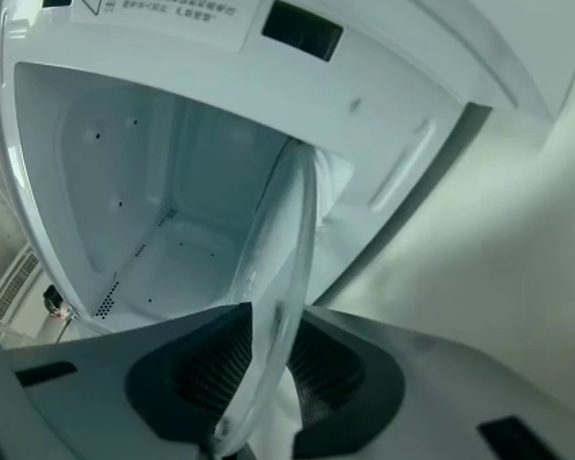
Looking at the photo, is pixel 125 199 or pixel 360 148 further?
pixel 125 199

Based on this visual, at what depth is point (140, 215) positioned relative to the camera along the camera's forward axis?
28.8 centimetres

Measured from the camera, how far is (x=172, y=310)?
267 mm

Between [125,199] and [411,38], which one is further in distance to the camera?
[125,199]

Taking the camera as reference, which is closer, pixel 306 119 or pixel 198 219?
pixel 306 119

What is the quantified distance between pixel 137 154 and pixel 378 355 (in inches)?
12.88

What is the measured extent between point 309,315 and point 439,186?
89mm

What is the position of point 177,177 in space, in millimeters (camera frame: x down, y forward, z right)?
(-97, 346, -207)

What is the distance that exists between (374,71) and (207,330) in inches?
4.31

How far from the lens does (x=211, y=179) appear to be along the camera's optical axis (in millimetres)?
355

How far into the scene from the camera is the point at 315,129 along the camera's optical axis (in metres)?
0.064

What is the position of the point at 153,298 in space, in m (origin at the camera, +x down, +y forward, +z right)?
(0.105, 0.262, -0.195)

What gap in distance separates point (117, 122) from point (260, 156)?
219mm

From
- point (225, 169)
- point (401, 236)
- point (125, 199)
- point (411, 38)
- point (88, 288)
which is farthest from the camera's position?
point (225, 169)

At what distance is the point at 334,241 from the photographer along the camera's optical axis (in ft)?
0.319

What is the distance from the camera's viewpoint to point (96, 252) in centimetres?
18.5

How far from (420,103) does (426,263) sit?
0.068m

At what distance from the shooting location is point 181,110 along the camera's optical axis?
0.861ft

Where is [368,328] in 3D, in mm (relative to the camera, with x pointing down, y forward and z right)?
(43, 83, 35)

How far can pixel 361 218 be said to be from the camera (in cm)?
8.8

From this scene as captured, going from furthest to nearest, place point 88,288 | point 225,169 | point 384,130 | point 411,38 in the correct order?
point 225,169
point 88,288
point 384,130
point 411,38

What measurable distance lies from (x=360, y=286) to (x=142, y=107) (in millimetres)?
298

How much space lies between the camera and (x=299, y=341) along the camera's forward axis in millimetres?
98
